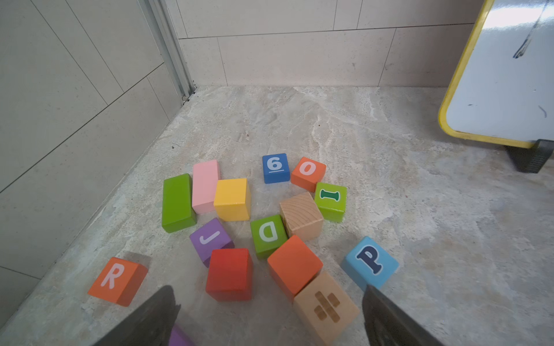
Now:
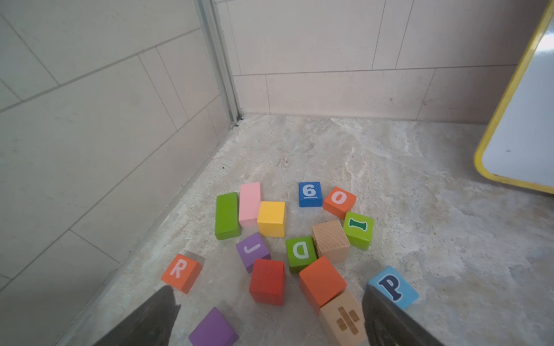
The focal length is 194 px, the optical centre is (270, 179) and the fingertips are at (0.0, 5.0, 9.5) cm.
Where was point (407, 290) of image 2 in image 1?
[387, 260]
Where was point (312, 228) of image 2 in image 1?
[280, 205]
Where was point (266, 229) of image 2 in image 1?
[226, 213]
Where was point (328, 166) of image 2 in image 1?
[294, 137]
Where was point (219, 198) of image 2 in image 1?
[166, 182]
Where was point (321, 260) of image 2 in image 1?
[292, 240]
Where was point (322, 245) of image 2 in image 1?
[292, 222]
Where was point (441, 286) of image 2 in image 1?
[417, 250]
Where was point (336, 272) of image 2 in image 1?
[309, 251]
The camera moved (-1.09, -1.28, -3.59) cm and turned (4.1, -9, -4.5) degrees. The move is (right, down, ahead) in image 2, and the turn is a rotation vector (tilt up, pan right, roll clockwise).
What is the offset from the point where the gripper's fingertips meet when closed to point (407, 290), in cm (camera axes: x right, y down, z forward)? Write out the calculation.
Match in image 1: (387, 260)
Lens distortion: small
Without the rotation = (387, 260) rotated by (-4.1, 9, 4.5) degrees = (430, 300)
Disparity in x = 430 − 407 = 23 px
Pixels from centre = 430 − 270 = 160 px
Depth = (focal length × move right − pixels from centre × move ahead) / disparity = (194 × (-1.09) − 160 × (-3.59)) / 23 = (-211.46 − (-574.4)) / 23 = 362.94 / 23 = 15.8 cm
Right of the camera ≈ 11.2 cm
Down from the camera ≈ 8.5 cm
Offset = (right, down, depth) − fingertips = (11.2, 8.5, 15.8) − (0.0, 5.0, 9.5) = (11.2, 3.5, 6.3) cm
Between the fingers? no
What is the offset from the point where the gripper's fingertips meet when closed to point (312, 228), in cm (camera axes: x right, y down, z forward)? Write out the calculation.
Match in image 1: (280, 205)
Lens distortion: small
Without the rotation = (280, 205) rotated by (-4.1, 9, 4.5) degrees = (309, 222)
Disparity in y = 222 − 228 = -6 px, too small to triangulate
Estimated depth ≈ 20.0 cm
Right of the camera ≈ 4.4 cm
Down from the camera ≈ 4.7 cm
Offset = (right, down, depth) − fingertips = (4.4, 4.7, 20.0) − (0.0, 5.0, 9.5) = (4.4, -0.3, 10.5) cm
Between the fingers? no
